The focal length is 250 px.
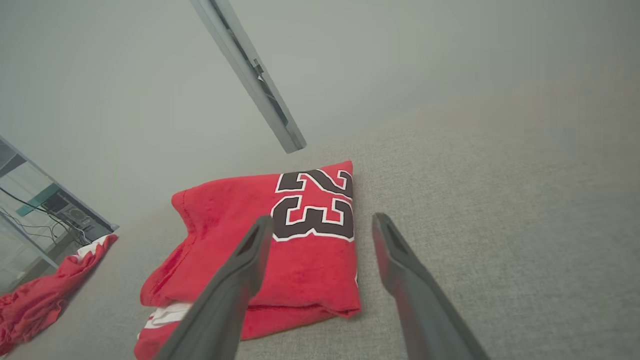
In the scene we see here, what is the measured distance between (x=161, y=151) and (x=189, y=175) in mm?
112

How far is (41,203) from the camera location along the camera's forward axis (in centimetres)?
115.7

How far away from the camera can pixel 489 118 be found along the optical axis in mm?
254

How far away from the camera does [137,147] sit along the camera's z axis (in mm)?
813

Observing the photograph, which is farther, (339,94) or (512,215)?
(339,94)

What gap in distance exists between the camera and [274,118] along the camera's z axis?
0.694 meters

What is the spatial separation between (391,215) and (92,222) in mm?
1748

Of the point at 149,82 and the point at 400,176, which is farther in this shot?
the point at 149,82

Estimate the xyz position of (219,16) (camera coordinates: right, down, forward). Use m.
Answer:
(-0.236, -0.431, 0.571)

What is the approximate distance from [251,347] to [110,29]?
83.3 centimetres

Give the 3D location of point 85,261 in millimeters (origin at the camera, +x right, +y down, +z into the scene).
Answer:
(-419, 110, 427)

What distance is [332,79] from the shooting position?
612 mm

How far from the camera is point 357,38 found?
0.549m

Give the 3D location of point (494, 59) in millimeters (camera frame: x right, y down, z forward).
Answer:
(383, -307, 530)

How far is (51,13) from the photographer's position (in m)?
0.580

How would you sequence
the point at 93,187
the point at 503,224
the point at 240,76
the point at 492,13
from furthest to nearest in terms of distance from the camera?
the point at 93,187 → the point at 240,76 → the point at 492,13 → the point at 503,224

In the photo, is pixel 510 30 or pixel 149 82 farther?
pixel 149 82

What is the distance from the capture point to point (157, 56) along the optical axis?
0.626 metres

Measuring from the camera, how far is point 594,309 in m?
0.109

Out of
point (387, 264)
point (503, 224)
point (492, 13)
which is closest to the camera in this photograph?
point (387, 264)

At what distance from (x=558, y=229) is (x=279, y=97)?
646mm

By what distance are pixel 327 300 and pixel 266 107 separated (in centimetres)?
63.0

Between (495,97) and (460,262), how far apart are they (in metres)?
0.233
